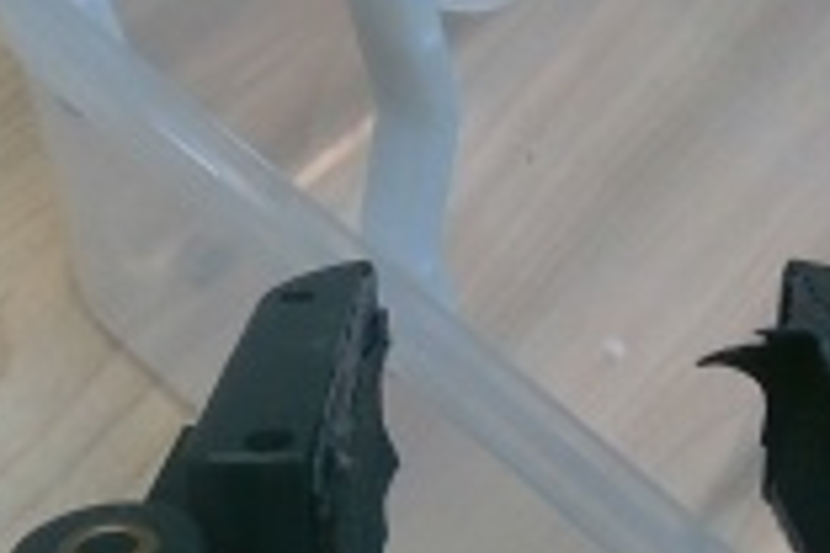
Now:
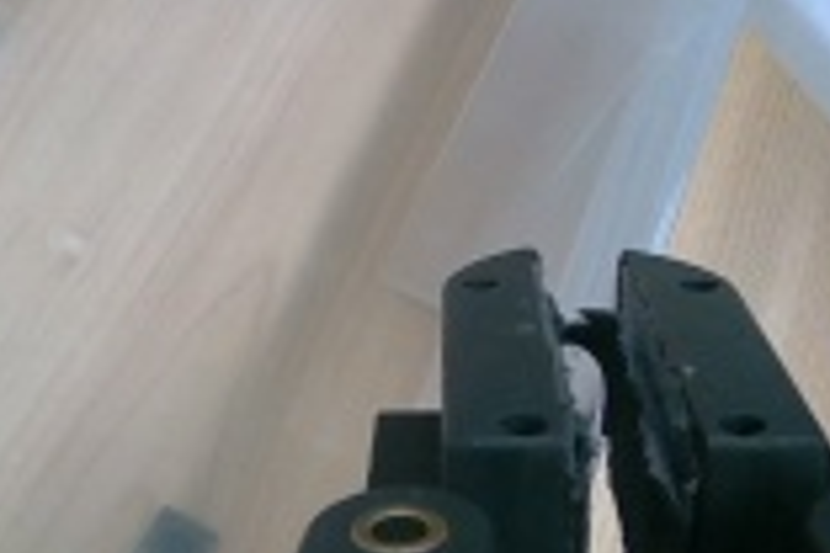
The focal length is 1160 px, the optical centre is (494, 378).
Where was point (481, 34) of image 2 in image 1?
out of view
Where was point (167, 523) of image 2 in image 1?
out of view
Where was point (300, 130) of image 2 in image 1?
hidden
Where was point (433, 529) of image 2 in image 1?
on the gripper
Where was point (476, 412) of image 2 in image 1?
on the gripper
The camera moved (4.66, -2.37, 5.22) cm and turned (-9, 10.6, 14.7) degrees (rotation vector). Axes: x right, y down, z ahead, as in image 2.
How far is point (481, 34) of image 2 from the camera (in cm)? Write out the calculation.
Same point in image 1: out of view, so can't triangulate
Estimated depth ≈ 24.8 cm
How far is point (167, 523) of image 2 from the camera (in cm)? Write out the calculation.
Same point in image 1: out of view, so can't triangulate
Estimated depth ≈ 19.4 cm
